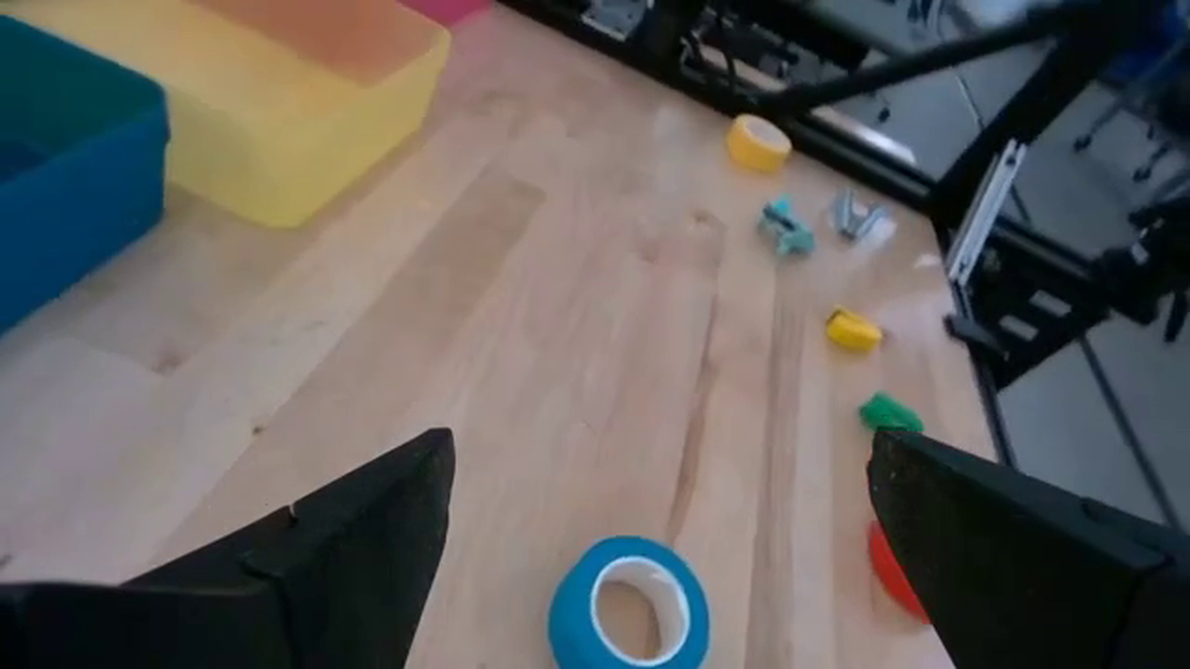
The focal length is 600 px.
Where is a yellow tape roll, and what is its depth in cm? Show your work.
Pixel: (757, 142)
Endpoints: (728, 131), (785, 159)
Size in the image = √((785 − 728)² + (159 − 131)²) = 64 px
Physical size ≈ 6.1 cm
Distance = focal length × physical size ÷ size in the image = 600 × 6.1 ÷ 64 = 57.2 cm
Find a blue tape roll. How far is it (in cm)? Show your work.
Pixel: (629, 560)
Endpoints: (553, 603), (705, 603)
Size in the image = 705 − 553 = 152 px
Physical size ≈ 6.2 cm
Distance = focal length × physical size ÷ size in the image = 600 × 6.2 ÷ 152 = 24.5 cm
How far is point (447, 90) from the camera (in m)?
0.479
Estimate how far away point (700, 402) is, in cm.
35.6
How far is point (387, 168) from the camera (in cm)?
39.3
